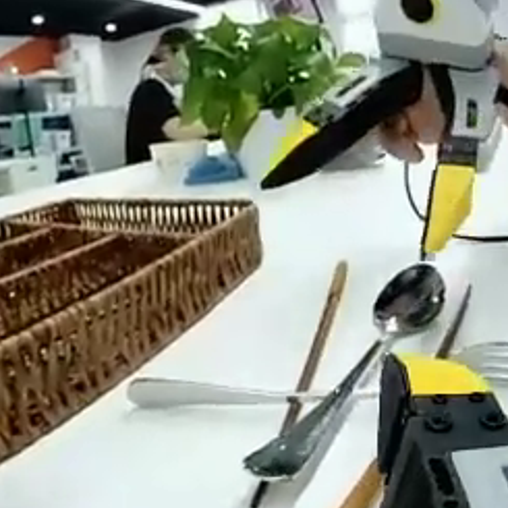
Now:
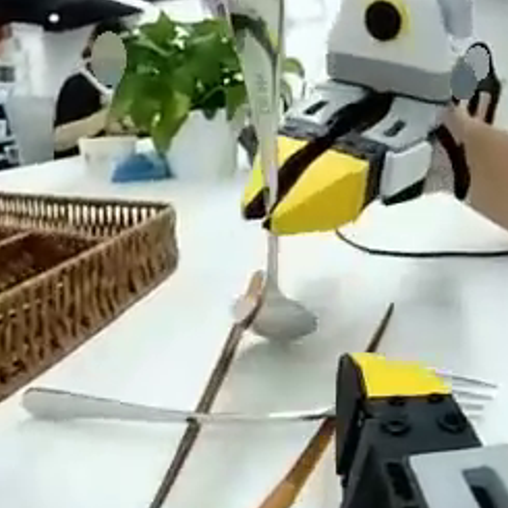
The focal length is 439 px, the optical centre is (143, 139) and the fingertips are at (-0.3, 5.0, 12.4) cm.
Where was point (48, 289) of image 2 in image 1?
[147, 285]
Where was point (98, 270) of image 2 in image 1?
[191, 266]
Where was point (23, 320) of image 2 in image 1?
[124, 315]
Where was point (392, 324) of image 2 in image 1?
[472, 305]
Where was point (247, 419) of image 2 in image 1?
[345, 396]
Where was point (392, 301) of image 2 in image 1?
[471, 283]
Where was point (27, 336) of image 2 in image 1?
[128, 331]
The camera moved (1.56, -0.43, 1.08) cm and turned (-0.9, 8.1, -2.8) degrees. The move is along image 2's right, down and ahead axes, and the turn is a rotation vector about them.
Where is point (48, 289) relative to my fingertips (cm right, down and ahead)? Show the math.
Match in image 1: (147, 285)
Lens distortion: too large to triangulate
Depth ≈ 21.8 cm
Right of the camera ≈ -5.0 cm
Down from the camera ≈ 7.9 cm
From the fingertips = (right, down, depth) − fingertips = (-5.0, 7.9, 21.8) − (-0.3, 5.0, 12.4) = (-4.7, 2.9, 9.4) cm
Between the fingers? no
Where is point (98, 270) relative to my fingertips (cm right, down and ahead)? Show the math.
Match in image 1: (191, 266)
Lens distortion: too large to triangulate
Depth ≈ 26.0 cm
Right of the camera ≈ -2.7 cm
Down from the camera ≈ 8.1 cm
From the fingertips = (right, down, depth) − fingertips = (-2.7, 8.1, 26.0) − (-0.3, 5.0, 12.4) = (-2.4, 3.1, 13.6) cm
Between the fingers? no
